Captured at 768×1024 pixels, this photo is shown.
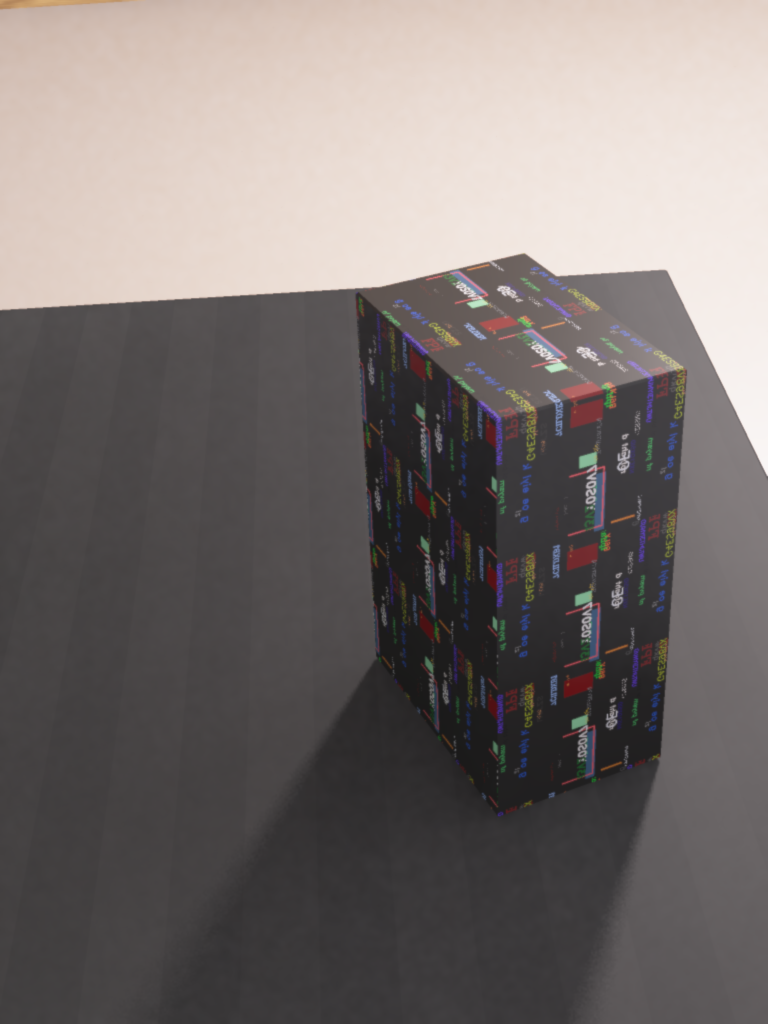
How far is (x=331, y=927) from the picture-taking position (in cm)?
51.9

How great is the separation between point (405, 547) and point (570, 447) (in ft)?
0.34

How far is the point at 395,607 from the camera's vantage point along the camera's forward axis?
1.967ft

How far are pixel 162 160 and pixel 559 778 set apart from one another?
2.45 metres

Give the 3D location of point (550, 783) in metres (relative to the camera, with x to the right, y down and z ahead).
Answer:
(0.059, 0.096, 0.561)

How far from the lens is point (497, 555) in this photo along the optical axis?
49.8 centimetres

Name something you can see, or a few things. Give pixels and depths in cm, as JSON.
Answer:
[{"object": "box", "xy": [521, 522], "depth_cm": 49.5}]

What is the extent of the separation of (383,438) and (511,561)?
85 millimetres

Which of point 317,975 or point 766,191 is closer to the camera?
point 317,975

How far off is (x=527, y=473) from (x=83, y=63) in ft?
10.17

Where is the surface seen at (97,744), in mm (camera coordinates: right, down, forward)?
(-108, 88, 600)

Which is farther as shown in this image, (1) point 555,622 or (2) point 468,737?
(2) point 468,737

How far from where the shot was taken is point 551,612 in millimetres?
520

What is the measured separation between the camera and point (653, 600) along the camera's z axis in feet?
1.76

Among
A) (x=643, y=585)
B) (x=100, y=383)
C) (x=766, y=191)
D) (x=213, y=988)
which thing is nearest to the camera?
(x=213, y=988)

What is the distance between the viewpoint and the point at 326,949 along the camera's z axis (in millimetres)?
511

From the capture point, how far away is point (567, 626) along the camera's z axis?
20.72 inches

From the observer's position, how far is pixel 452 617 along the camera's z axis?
1.795ft
